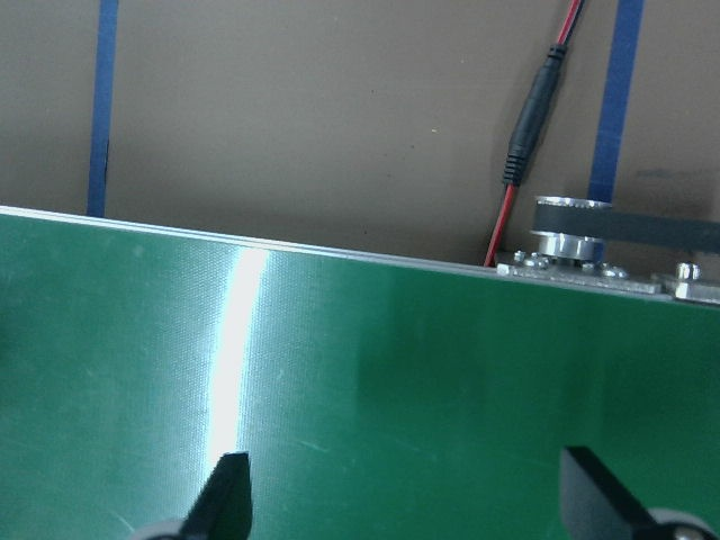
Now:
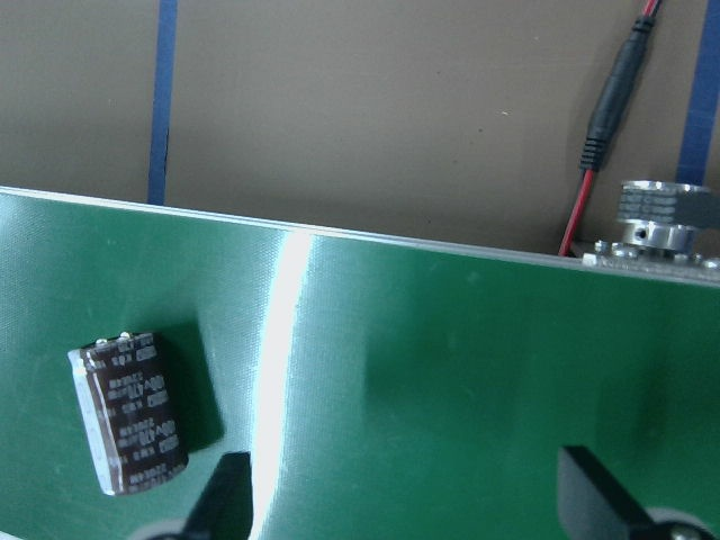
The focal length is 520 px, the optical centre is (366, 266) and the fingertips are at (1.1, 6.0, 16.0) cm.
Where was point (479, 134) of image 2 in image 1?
[411, 150]
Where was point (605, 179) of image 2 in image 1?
[525, 193]
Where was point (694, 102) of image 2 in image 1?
[603, 124]
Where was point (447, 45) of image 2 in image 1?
[380, 65]
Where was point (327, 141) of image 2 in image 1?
[269, 154]
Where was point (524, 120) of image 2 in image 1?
[452, 138]
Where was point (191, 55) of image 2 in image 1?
[131, 68]
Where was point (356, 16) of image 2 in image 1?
[293, 34]
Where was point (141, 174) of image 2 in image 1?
[80, 185]
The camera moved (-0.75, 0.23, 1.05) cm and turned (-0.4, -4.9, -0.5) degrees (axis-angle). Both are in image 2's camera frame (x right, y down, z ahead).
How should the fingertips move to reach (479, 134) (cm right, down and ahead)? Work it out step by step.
In image 1: (411, 150)
Lens distortion: small
Corrected for the turn = (411, 150) rotated by (0.4, 4.9, 0.5) degrees = (457, 145)
Parallax in x = 457 - 479 = -22 px
Pixels from centre = 457 - 366 = 91 px
Depth = (focal length * move right - pixels from centre * move ahead) / parallax = (520 * (-0.75) - 91 * 1.05) / (-22) = (-390 - 95.55) / (-22) = -485.55 / (-22) = 22.1 cm
Right of the camera = (x - centre x) * depth / focal length = (479 - 366) * 22.1 / 520 = 4.8 cm
Down from the camera = (y - centre y) * depth / focal length = (134 - 266) * 22.1 / 520 = -5.6 cm
From the fingertips = (right, down, depth) - fingertips = (4.8, -5.6, 22.1) - (1.1, 6.0, 16.0) = (3.7, -11.6, 6.1) cm
Between the fingers? no
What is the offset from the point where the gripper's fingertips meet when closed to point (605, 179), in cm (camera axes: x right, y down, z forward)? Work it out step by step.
In image 1: (525, 193)
Lens distortion: small
Corrected for the turn = (525, 193) rotated by (0.4, 4.9, 0.5) degrees = (576, 189)
Parallax in x = 576 - 605 = -29 px
Pixels from centre = 576 - 366 = 210 px
Depth = (focal length * move right - pixels from centre * move ahead) / parallax = (520 * (-0.75) - 210 * 1.05) / (-29) = (-390 - 220.5) / (-29) = -610.5 / (-29) = 21.1 cm
Right of the camera = (x - centre x) * depth / focal length = (605 - 366) * 21.1 / 520 = 9.7 cm
Down from the camera = (y - centre y) * depth / focal length = (179 - 266) * 21.1 / 520 = -3.5 cm
From the fingertips = (right, down, depth) - fingertips = (9.7, -3.5, 21.1) - (1.1, 6.0, 16.0) = (8.6, -9.5, 5.1) cm
Between the fingers? no
